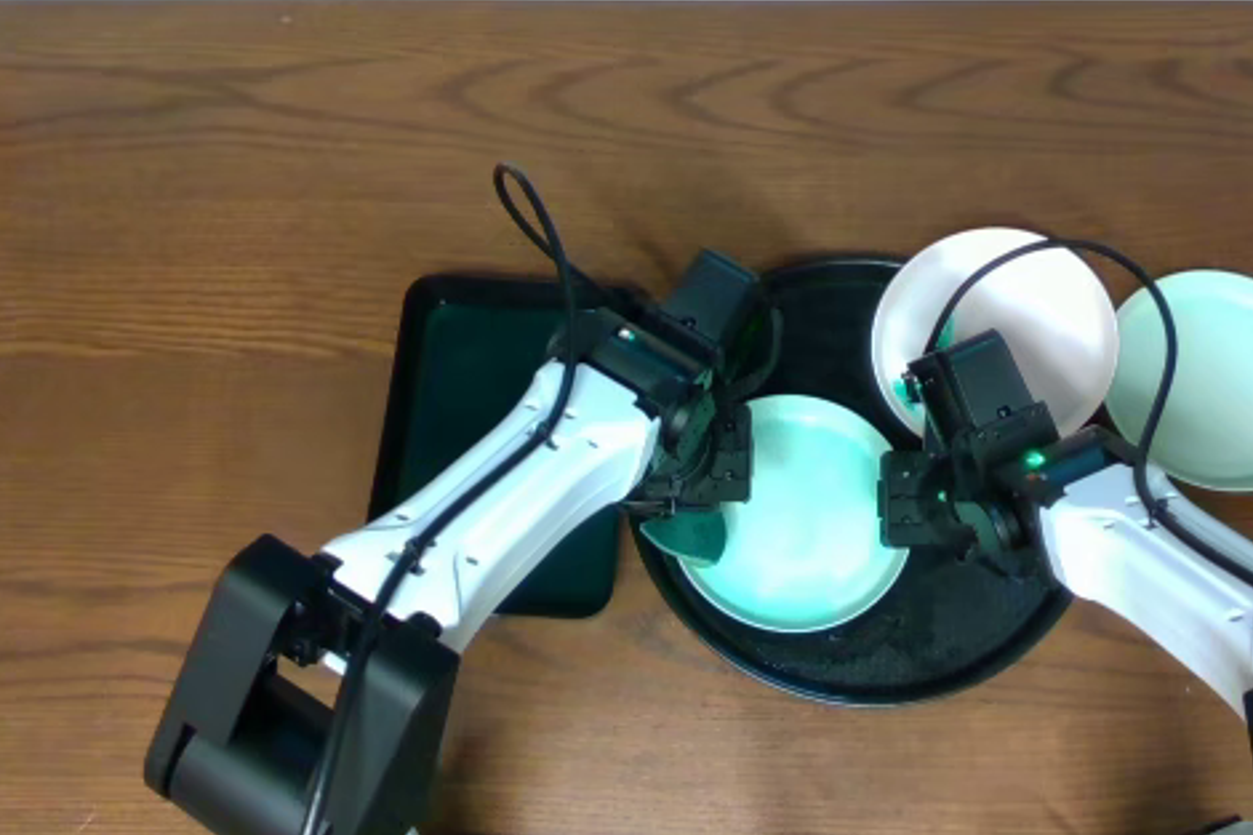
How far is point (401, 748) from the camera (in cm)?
43.0
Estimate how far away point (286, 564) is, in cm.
44.9
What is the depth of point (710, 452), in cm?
74.8
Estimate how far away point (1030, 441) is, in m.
0.70
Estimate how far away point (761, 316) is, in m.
0.70
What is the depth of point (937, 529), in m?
0.81
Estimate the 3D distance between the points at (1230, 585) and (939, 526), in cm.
29.6
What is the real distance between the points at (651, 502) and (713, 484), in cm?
4.1
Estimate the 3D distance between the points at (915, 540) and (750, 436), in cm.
13.9
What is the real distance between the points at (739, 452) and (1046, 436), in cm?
18.7
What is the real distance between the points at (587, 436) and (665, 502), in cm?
22.4
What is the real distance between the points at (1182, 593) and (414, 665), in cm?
32.6
